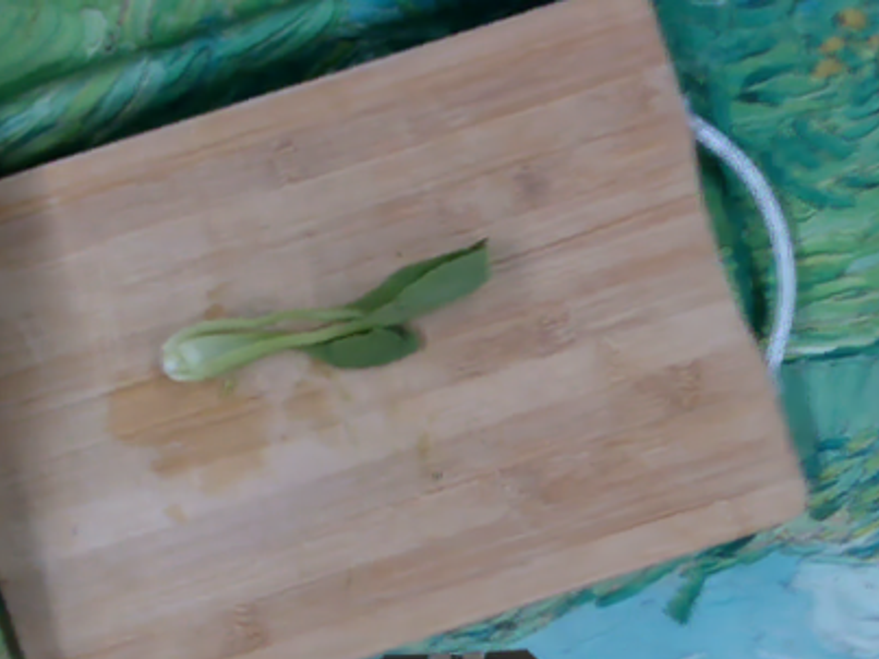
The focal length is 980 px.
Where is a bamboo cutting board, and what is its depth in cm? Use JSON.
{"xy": [247, 533], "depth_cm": 36.1}
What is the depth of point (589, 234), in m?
0.36
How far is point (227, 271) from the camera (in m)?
0.36
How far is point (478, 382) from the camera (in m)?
0.36
